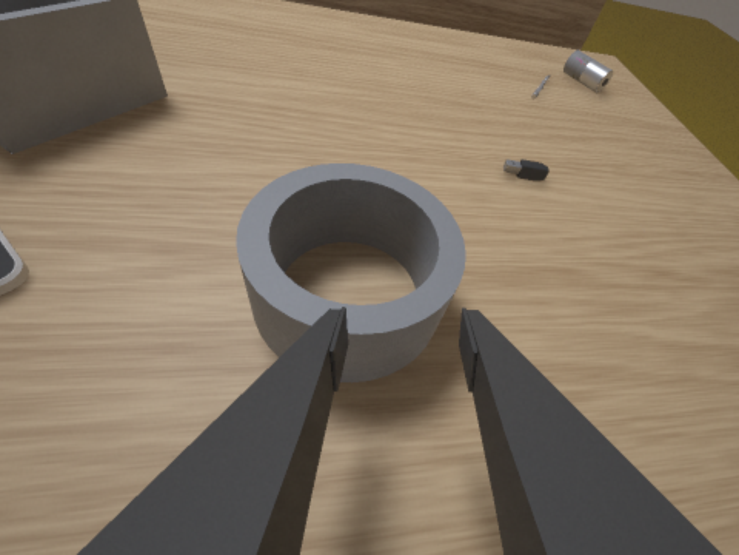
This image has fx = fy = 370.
Need depth of the battery at 587,71 from the camera.
Answer:
roughly 405 millimeters
Can you see whether the bin at 33,63 or the plug at 527,170 is farther from the camera?
Answer:
the plug
Is pixel 695,339 less than 400 millimeters away from where the picture was taken?
Answer:
yes
how far is the bin at 33,63 from the battery at 587,71 in real life
Answer:
roughly 488 millimeters
Along the viewing direction, how far away is pixel 514,306?
Answer:
roughly 214 millimeters
